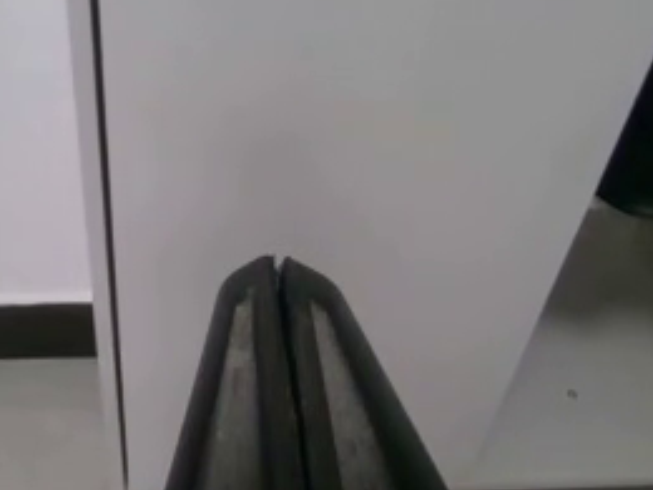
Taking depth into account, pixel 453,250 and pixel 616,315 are 294 mm apart.
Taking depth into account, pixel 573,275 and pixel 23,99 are 408 mm apart.
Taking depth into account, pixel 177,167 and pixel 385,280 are 109 mm apart.
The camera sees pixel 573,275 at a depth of 627 mm.
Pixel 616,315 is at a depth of 602 mm.
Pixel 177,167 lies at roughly 299 mm from the camera.
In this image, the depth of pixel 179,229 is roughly 317 mm.
